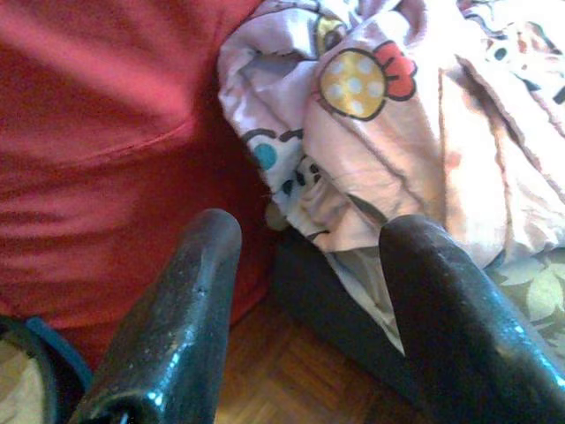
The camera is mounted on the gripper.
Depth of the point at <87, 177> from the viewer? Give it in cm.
I'd estimate 28.4 centimeters.
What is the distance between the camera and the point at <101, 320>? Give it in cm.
Maybe 40.5 centimeters.
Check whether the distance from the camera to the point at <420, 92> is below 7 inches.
Nope.
